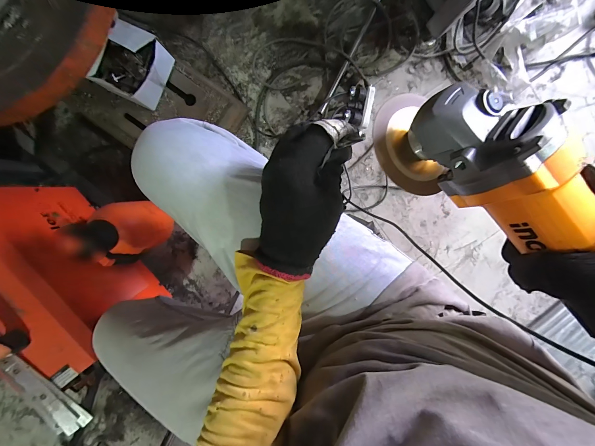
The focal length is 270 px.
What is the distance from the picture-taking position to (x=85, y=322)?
55.5 centimetres

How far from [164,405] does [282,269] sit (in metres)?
0.309

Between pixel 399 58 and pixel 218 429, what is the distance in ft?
3.103

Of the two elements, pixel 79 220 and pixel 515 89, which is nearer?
pixel 79 220

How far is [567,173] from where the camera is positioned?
0.165 m

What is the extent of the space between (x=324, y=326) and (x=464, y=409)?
16.3 cm

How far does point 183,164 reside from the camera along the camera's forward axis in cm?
29.9

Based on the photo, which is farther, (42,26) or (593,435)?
(42,26)

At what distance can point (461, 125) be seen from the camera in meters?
0.182

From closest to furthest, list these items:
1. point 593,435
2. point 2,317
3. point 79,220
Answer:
point 593,435 < point 2,317 < point 79,220

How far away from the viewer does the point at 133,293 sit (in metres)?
0.701

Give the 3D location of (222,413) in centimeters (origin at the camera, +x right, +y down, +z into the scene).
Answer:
(-7.0, 17.8, 24.9)

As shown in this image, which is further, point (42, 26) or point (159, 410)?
point (159, 410)

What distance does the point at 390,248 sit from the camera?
351 mm

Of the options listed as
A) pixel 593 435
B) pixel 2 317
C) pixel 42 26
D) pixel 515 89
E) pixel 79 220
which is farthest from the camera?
pixel 515 89

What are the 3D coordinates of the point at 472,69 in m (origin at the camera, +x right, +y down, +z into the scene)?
(0.528, -0.465, 0.808)

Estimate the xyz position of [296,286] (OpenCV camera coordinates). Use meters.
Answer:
(-0.001, 0.063, 0.265)

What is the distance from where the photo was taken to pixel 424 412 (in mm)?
185

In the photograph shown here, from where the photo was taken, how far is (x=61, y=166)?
84.6cm

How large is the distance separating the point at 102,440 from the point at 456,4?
5.642ft

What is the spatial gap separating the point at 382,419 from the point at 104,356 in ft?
1.577

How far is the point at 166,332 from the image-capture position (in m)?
0.424

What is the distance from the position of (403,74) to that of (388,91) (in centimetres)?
6.8
